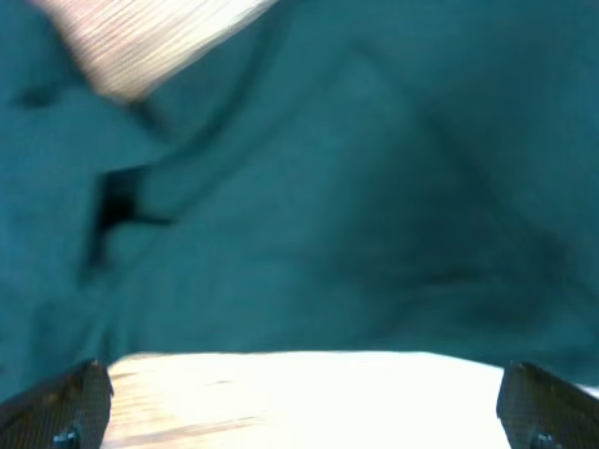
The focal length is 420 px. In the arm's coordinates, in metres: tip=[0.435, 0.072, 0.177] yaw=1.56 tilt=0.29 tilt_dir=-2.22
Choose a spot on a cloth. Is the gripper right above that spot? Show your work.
Cloth: at (375, 188)
Where the gripper would land: (374, 214)
Offset right in the picture: about 0.000 m
Offset up in the picture: about 0.017 m
Picture right, in the arm's axes = (cos(yaw), sin(yaw)) = (cos(1.56), sin(1.56)) = (0.011, 1.000)
Picture up, in the arm's axes = (-sin(yaw), cos(yaw)) = (-1.000, 0.011)
Move = offset right * picture right + offset up * picture up = 0.000 * (0.011, 1.000) + 0.017 * (-1.000, 0.011) = (-0.017, 0.000) m
Target = tip + move = (0.435, 0.072) + (-0.017, 0.000) = (0.418, 0.072) m
Distance to move = sqrt((-0.017)^2 + 0.000^2) = 0.017 m
Lined up (within 0.02 m)? 0.017 < 0.02, so yes
